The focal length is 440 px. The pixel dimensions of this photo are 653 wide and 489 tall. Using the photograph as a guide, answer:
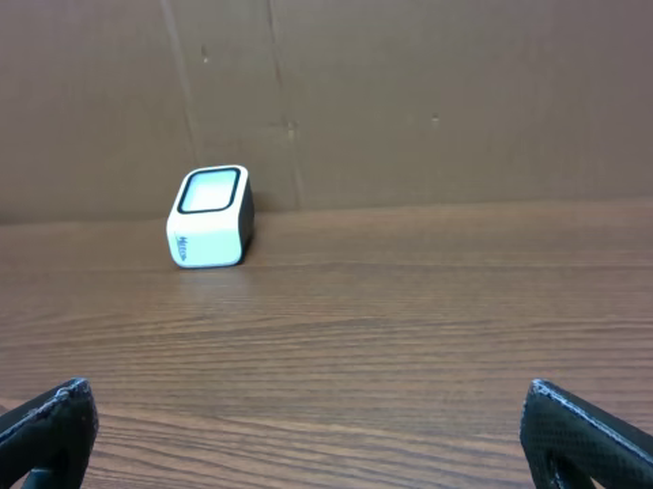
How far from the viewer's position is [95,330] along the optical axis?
17.36 inches

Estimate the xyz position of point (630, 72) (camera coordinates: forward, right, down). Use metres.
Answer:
(0.514, 0.346, -0.196)

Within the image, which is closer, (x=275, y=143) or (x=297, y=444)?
(x=297, y=444)

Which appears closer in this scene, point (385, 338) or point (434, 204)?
point (385, 338)

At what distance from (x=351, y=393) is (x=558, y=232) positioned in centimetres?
32.9

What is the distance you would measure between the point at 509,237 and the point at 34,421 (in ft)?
1.691

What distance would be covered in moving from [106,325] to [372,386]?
0.287m

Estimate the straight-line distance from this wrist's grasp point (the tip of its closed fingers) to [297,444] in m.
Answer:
0.226

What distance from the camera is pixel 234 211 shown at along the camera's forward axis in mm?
516

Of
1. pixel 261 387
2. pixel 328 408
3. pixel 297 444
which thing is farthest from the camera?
pixel 261 387

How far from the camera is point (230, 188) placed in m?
0.546

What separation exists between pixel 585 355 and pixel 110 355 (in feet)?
1.327

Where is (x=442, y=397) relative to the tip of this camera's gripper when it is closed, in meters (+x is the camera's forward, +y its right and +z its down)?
(0.225, 0.088, 0.075)

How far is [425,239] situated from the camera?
53.3 centimetres

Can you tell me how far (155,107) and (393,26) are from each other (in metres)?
0.352

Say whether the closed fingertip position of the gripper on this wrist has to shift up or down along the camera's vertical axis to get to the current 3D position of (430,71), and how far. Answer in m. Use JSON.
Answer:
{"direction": "up", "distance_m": 0.249}

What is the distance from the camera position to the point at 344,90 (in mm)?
577

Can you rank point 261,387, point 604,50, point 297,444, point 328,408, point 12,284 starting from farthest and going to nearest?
point 12,284 → point 604,50 → point 261,387 → point 328,408 → point 297,444

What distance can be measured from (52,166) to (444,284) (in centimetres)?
65.9

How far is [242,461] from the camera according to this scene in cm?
28.9

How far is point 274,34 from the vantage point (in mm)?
560

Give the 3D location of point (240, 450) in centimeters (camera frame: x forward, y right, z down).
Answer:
(29.7, -5.9, 14.0)

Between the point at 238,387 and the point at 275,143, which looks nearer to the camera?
the point at 238,387

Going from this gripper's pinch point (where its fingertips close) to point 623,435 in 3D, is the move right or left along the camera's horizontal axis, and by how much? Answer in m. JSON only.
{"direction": "right", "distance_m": 0.050}

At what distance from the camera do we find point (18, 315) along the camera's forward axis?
1.595 feet

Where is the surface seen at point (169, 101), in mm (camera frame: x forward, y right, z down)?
(625, -227, -207)

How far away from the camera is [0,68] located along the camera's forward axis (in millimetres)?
652
